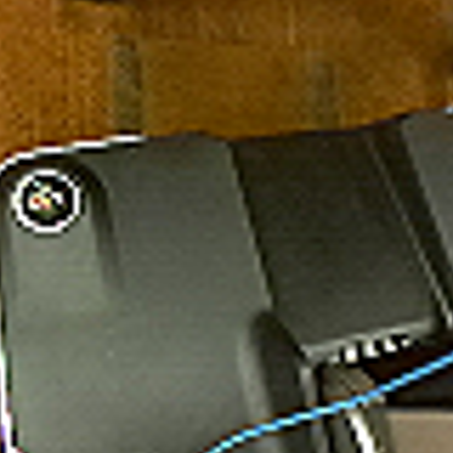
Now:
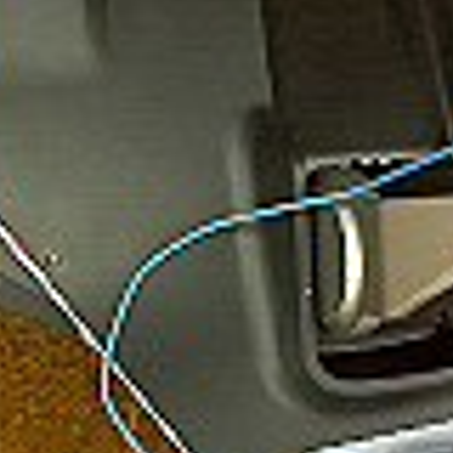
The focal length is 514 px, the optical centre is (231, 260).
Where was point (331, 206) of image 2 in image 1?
[342, 414]
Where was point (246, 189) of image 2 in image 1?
[258, 390]
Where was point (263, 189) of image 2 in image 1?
[274, 387]
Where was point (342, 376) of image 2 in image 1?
out of view
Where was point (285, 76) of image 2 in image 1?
[281, 276]
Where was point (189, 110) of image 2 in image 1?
[199, 326]
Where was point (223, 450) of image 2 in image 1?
out of view
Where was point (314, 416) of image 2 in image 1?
out of view
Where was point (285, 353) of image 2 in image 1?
out of view
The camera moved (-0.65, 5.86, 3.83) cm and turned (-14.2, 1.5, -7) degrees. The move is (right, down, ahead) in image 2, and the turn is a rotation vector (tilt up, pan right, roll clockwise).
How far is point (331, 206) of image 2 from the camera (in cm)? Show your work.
Same point in image 1: (342, 414)
Lens distortion: small
With the camera's turn undone = (342, 414) rotated by (14.2, -1.5, 7) degrees = (312, 293)
Parallax in y = 293 - 206 = 87 px
Pixels from centre = 293 - 260 = 33 px
Depth = (focal length * move down - pixels from centre * move ahead) / parallax = (514 * 5.86 - 33 * 3.83) / 87 = (3012.04 - 126.39) / 87 = 2885.65 / 87 = 33.2 cm
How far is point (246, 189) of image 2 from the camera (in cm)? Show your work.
Same point in image 1: (258, 390)
Lens distortion: small
With the camera's turn undone = (258, 390) rotated by (14.2, -1.5, 7) degrees = (236, 262)
Parallax in y = 262 - 189 = 73 px
Pixels from centre = 262 - 260 = 2 px
Depth = (focal length * move down - pixels from centre * move ahead) / parallax = (514 * 5.86 - 2 * 3.83) / 73 = (3012.04 - 7.66) / 73 = 3004.38 / 73 = 41.2 cm
